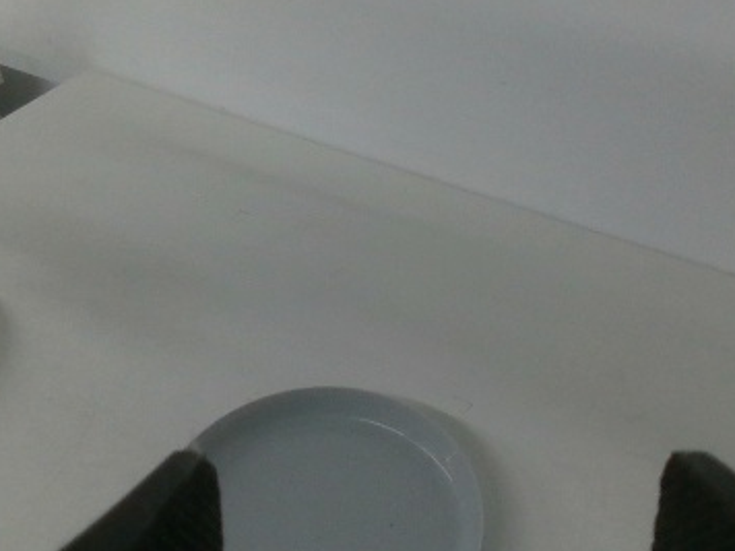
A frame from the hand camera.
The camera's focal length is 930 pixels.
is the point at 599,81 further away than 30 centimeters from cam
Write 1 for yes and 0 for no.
1
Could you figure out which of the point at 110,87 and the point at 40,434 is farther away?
The point at 110,87.
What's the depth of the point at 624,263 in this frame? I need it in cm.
Approx. 69.4 centimeters.
